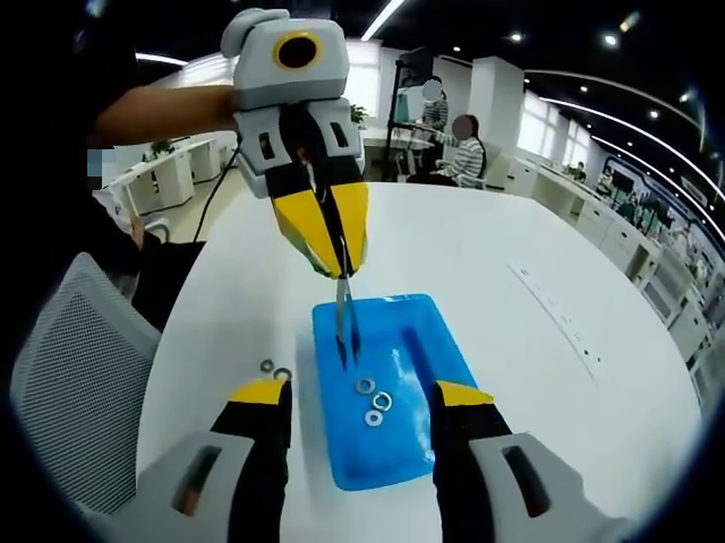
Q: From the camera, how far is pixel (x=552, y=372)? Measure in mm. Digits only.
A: 220
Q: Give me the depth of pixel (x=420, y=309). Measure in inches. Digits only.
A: 9.8
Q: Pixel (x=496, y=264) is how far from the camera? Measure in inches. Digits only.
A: 15.8
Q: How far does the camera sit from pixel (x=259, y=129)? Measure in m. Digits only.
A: 0.119
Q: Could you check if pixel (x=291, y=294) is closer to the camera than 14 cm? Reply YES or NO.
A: NO.
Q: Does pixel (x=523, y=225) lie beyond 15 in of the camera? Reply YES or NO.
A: YES.
